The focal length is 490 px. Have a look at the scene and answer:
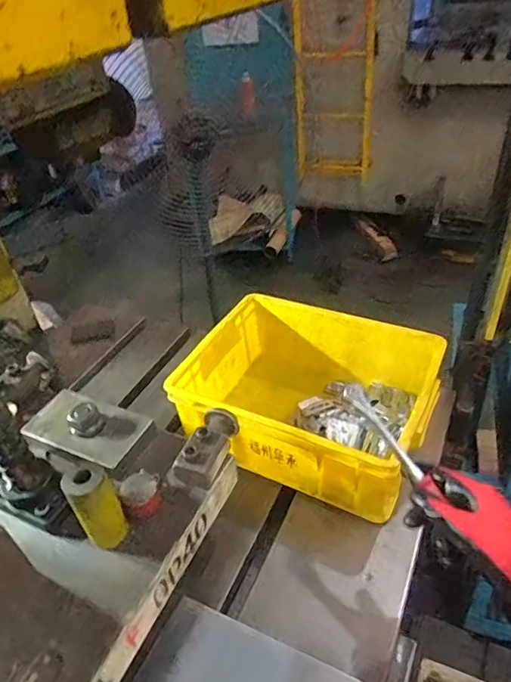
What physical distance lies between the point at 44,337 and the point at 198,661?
0.69 metres

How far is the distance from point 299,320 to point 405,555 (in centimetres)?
39.8

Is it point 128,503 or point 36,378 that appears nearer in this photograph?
point 128,503

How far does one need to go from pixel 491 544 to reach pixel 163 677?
36.6 centimetres

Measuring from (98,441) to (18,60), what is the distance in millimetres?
519

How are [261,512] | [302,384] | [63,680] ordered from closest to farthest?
1. [63,680]
2. [261,512]
3. [302,384]

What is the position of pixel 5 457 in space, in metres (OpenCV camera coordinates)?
(-0.256, 0.120, 0.504)

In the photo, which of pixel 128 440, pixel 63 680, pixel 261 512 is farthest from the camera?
pixel 261 512

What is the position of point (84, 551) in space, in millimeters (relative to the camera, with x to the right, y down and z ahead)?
(-176, 216, 506)

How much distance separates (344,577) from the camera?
593 millimetres

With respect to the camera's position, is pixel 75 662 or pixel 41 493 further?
pixel 41 493

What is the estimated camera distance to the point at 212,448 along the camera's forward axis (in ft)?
1.84

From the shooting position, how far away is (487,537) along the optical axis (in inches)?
16.75

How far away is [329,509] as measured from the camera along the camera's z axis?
2.181 ft

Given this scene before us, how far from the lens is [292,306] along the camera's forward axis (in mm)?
834

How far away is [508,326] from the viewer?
2.683 ft

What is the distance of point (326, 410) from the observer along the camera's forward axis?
0.77 meters

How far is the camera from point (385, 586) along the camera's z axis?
0.58m

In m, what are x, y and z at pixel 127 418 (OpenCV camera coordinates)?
(-0.162, 0.098, 0.624)

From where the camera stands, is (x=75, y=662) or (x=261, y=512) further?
(x=261, y=512)

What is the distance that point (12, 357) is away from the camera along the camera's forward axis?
2.852 feet

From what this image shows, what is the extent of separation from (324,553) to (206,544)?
0.15 m

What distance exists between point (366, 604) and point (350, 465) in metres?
0.16
